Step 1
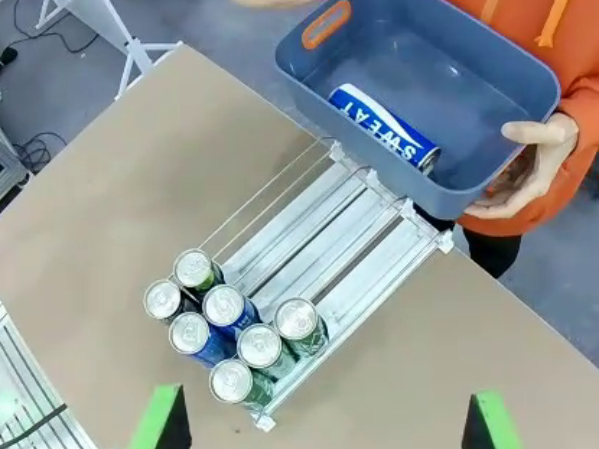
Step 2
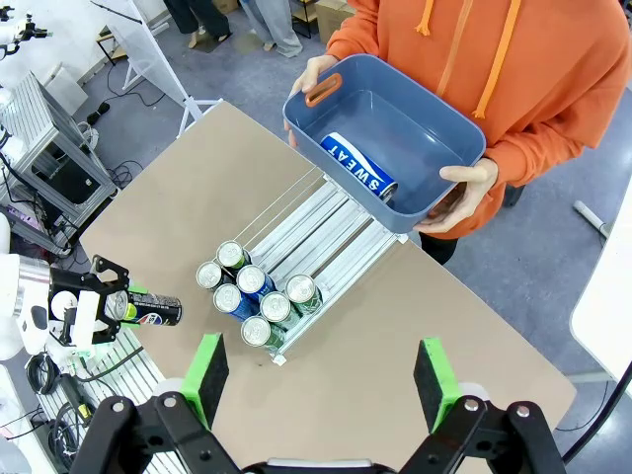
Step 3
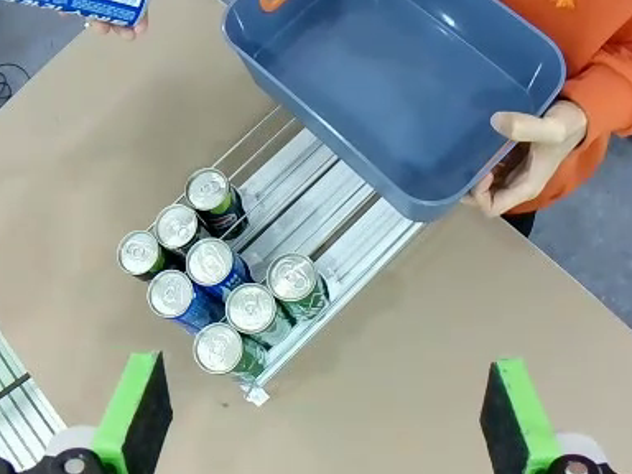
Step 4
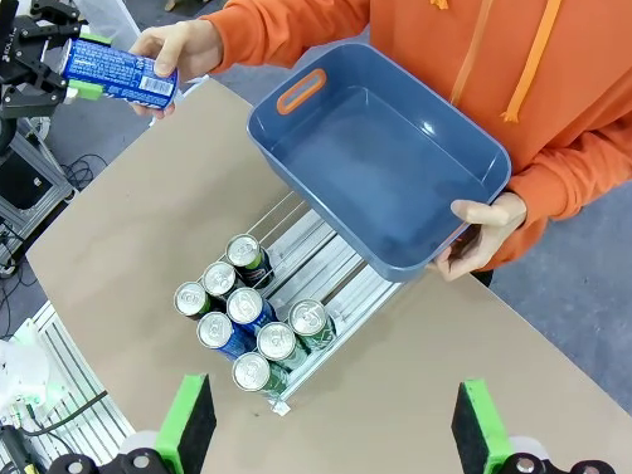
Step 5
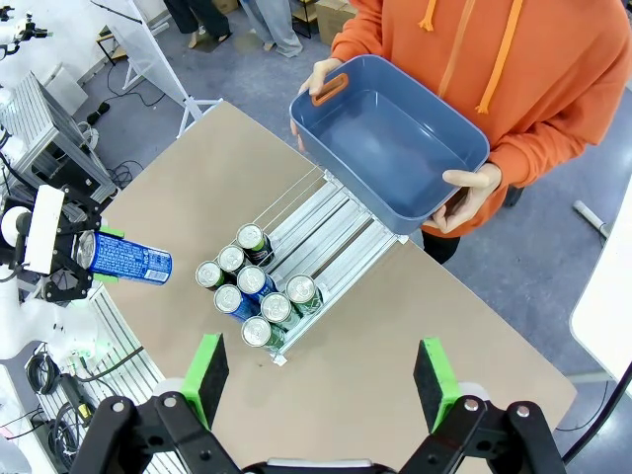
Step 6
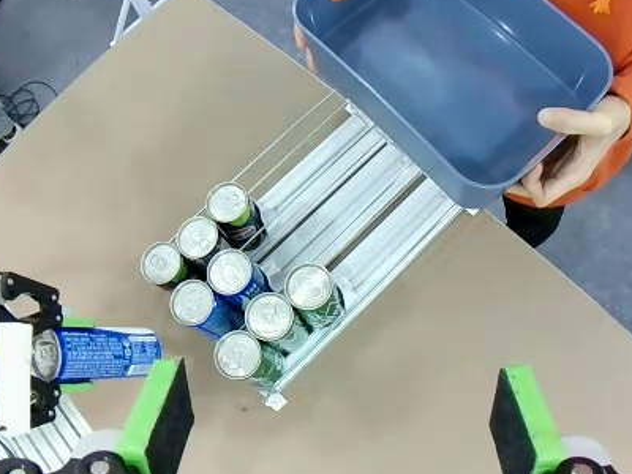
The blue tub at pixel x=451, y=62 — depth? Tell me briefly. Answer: 59 centimeters.
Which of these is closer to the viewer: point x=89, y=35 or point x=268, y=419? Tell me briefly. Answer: Looks like point x=268, y=419.
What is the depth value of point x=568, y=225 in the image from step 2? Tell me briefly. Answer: Estimated at 160 centimeters.
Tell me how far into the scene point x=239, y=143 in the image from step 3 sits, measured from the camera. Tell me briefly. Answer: I'd estimate 81 centimeters.
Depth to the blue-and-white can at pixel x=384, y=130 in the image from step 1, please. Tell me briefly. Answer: I'd say 54 centimeters.
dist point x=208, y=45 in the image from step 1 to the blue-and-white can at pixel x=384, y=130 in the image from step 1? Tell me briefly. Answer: approx 185 centimeters
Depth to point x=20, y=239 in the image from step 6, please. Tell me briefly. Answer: The camera is 84 centimeters from point x=20, y=239 in the image from step 6.
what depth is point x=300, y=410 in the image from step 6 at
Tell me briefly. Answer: Looks like 70 centimeters.
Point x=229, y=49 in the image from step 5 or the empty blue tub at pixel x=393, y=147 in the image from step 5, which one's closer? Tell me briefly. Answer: Should be the empty blue tub at pixel x=393, y=147 in the image from step 5.
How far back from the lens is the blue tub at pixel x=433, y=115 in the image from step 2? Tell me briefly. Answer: It's roughly 53 centimeters from the lens.
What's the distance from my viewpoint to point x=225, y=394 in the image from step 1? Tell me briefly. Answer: It's roughly 57 centimeters from the lens.
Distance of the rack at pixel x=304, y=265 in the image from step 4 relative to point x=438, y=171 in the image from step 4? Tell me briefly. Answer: Around 30 centimeters.
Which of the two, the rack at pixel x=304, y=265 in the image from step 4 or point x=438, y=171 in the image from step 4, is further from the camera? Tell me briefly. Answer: The rack at pixel x=304, y=265 in the image from step 4.
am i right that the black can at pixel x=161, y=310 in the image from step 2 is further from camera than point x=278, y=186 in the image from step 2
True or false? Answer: false
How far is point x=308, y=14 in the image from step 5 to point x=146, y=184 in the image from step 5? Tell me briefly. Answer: My estimate is 187 centimeters.
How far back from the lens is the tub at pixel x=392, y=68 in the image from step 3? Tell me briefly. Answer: 58 centimeters or so.
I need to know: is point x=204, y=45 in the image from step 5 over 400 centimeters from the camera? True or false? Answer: false
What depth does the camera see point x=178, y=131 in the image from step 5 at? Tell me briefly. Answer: The depth is 210 centimeters.
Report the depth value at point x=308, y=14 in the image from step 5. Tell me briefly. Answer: Looks like 206 centimeters.
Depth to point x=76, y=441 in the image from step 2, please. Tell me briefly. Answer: Maybe 79 centimeters.
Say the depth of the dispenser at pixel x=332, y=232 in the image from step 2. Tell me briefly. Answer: About 77 centimeters.
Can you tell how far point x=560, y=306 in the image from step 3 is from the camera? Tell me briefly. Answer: 69 centimeters from the camera.
